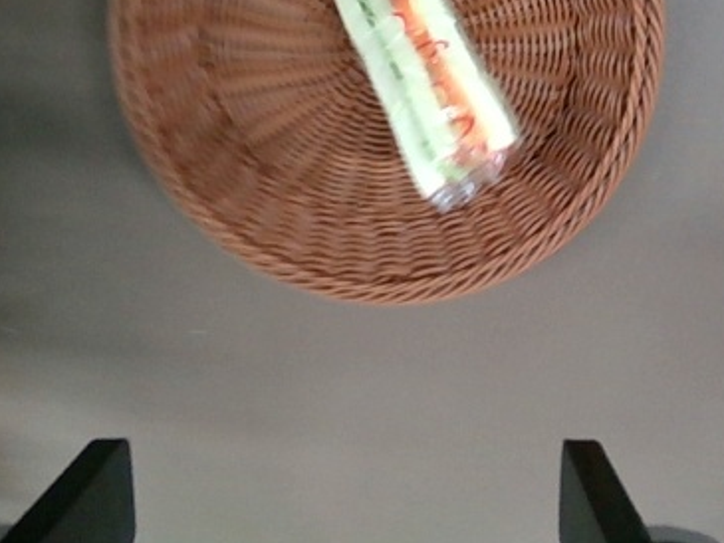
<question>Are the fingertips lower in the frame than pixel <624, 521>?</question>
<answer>no</answer>
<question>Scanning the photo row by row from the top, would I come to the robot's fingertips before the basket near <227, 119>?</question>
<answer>no</answer>
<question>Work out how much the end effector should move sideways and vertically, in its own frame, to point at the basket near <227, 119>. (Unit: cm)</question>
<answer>left 9.7 cm and up 5.5 cm</answer>
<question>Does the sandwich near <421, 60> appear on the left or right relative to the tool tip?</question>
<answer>right</answer>
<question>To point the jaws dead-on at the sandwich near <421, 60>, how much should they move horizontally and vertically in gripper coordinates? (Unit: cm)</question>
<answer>right 1.9 cm and up 8.8 cm</answer>
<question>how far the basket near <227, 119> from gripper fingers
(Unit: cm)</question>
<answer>33.7 cm</answer>
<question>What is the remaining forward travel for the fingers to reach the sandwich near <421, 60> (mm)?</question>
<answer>225 mm</answer>
